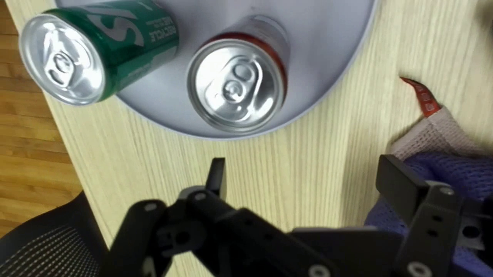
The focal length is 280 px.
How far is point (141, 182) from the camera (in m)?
0.342
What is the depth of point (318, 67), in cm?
23.7
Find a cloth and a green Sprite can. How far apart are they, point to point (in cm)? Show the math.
Cloth: at (462, 173), depth: about 23.3 cm
Green Sprite can: at (115, 45), depth: about 17.1 cm
Gap in the image plane: about 27.1 cm
Depth gap = 23.3 - 17.1 = 6.2 cm
Total distance = sqrt(gap in the image plane^2 + depth gap^2) = sqrt(27.1^2 + 6.2^2) = 27.8 cm
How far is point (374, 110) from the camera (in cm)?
24.9
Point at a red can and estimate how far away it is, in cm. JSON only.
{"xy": [237, 84], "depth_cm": 15.4}
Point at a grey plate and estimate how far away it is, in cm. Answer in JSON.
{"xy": [308, 80], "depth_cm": 24.4}
